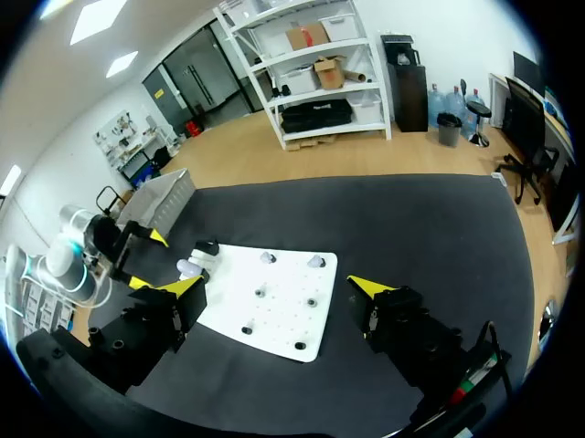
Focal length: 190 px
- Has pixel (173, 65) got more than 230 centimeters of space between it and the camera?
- Yes.
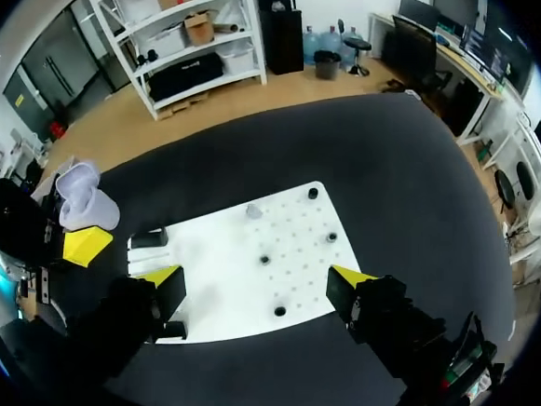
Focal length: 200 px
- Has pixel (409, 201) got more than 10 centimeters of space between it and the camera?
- Yes.
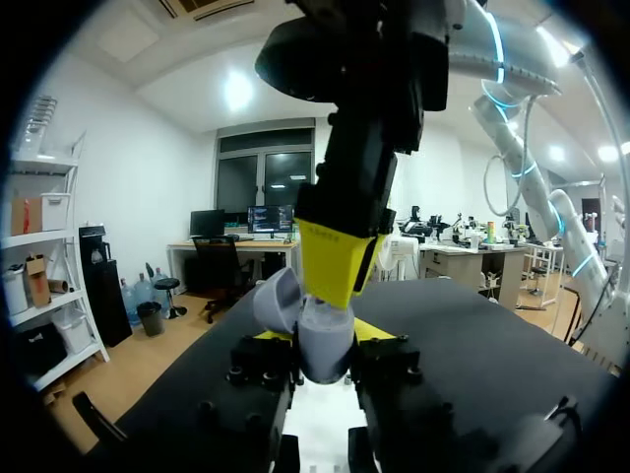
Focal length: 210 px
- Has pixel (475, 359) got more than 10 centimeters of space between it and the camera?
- Yes.
